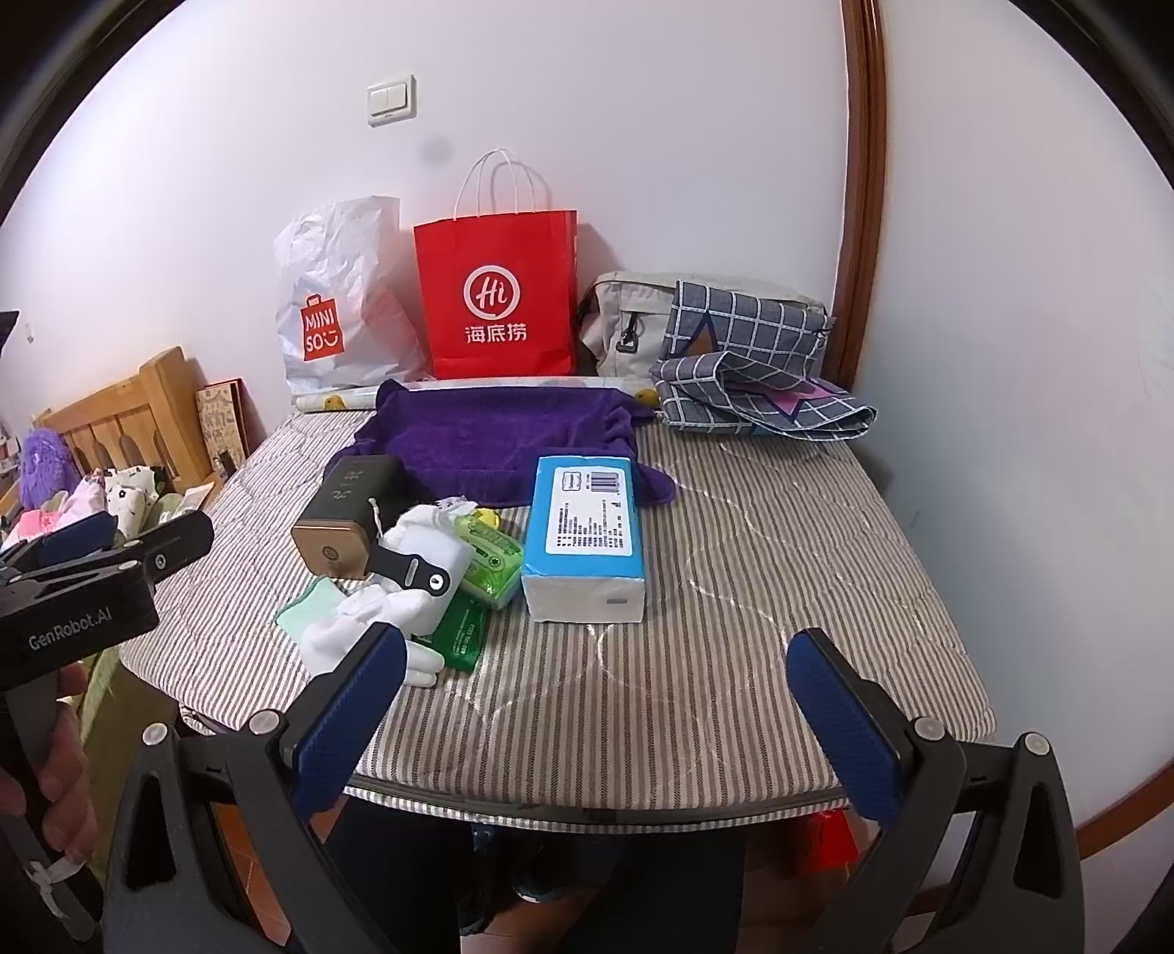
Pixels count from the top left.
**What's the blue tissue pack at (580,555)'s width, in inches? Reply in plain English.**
Width-wise, the blue tissue pack at (580,555) comes in at 3.4 inches.

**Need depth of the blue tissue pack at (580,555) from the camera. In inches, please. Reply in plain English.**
Along the camera's viewing axis, the blue tissue pack at (580,555) is 12.9 inches out.

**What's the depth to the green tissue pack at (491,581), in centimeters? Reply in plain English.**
Seen from the camera, the green tissue pack at (491,581) lies at a depth of 33.9 centimeters.

